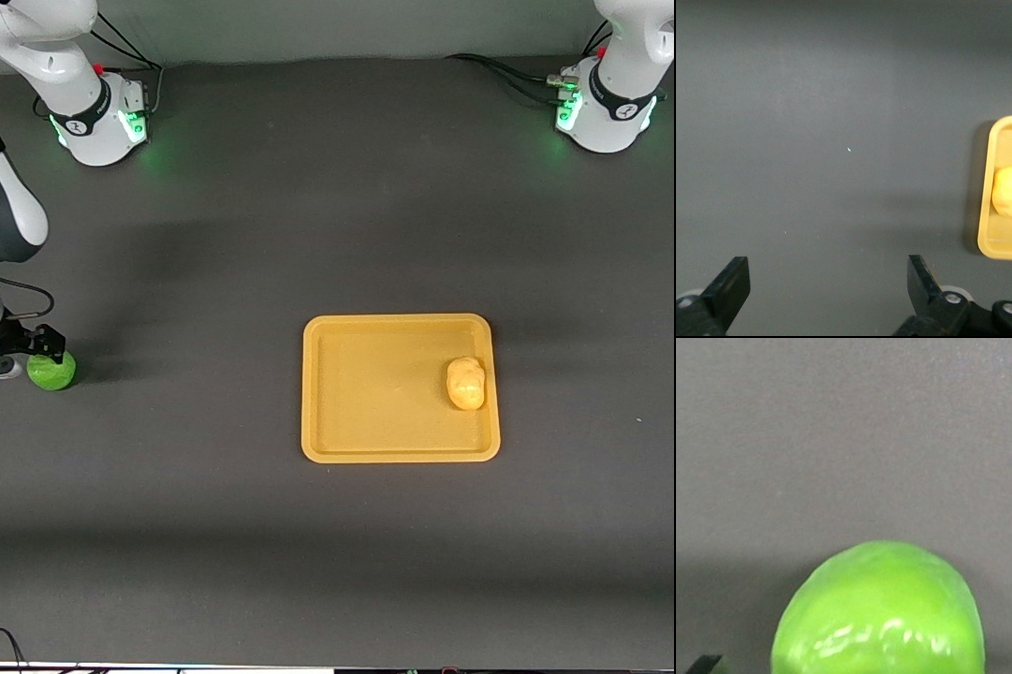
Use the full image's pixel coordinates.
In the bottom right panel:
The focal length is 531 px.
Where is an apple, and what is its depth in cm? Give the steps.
Location: (880, 660)
Edges: (771, 662), (985, 662)
Span in the image = 985 − 771 = 214 px
Actual span ≈ 6.5 cm
Depth = focal length × actual span / span in the image = 531 × 6.5 / 214 = 16.1 cm
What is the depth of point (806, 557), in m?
0.22
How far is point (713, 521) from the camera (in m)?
0.22
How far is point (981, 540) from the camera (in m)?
0.22
